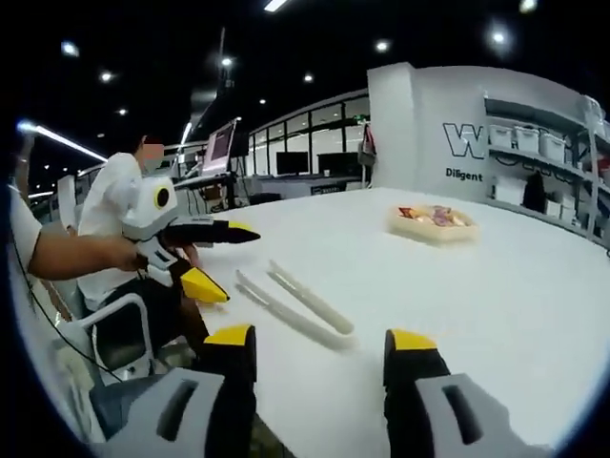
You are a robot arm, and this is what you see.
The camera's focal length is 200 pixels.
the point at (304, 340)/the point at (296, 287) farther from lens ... the point at (296, 287)
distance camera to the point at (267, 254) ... 30.2 centimeters
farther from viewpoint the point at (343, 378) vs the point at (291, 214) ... the point at (291, 214)
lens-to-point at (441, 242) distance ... 32.0 centimeters
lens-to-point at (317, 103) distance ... 368.4 centimeters
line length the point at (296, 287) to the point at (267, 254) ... 11.4 centimeters
